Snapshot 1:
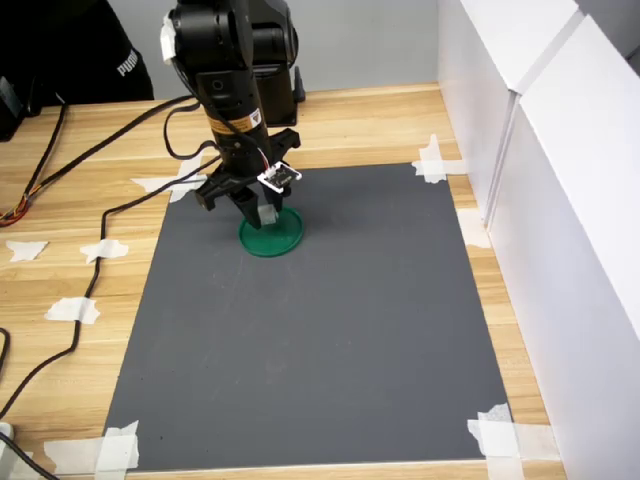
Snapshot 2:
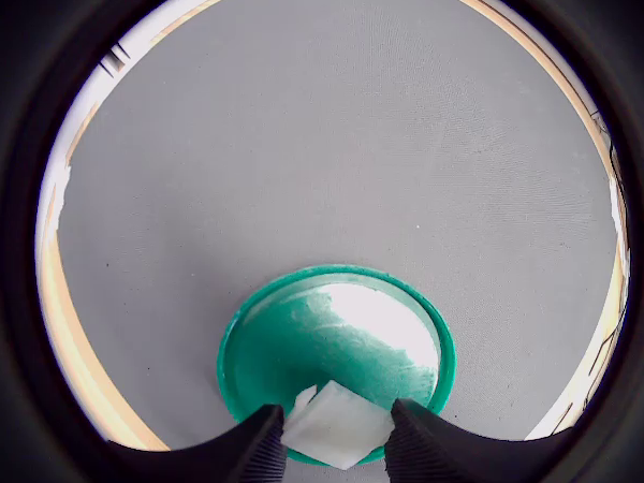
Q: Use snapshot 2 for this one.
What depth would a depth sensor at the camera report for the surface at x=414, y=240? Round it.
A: Depth: 10 centimetres.
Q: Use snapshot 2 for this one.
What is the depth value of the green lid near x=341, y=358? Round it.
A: I'd say 9 centimetres.
